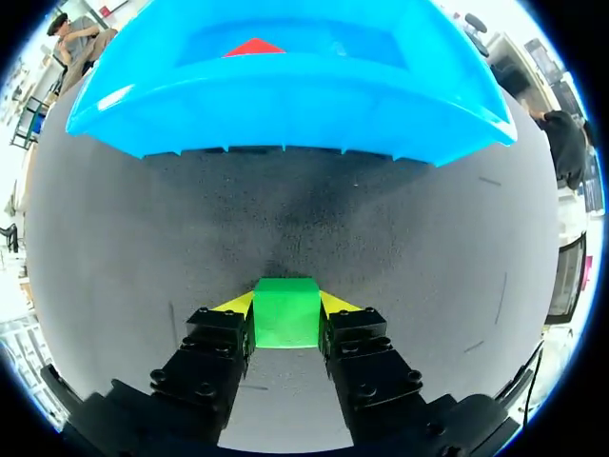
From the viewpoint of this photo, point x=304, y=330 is 7.7cm away.
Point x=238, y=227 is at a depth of 11.2cm.
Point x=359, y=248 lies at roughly 11.1cm from the camera.
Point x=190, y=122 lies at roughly 7.5cm from the camera.
